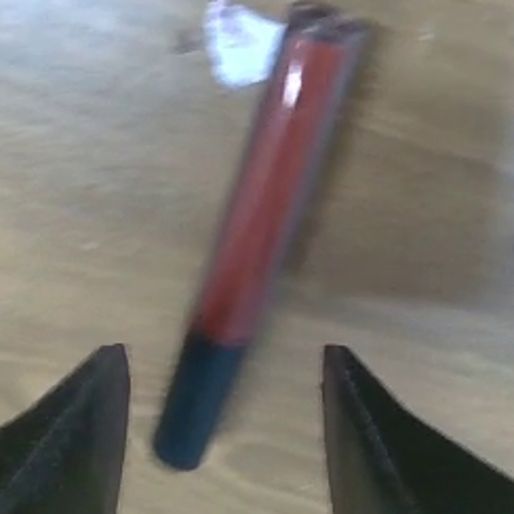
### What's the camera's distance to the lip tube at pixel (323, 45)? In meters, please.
Close to 0.133 m.

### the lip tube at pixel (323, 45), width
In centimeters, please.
About 1.3 cm across.

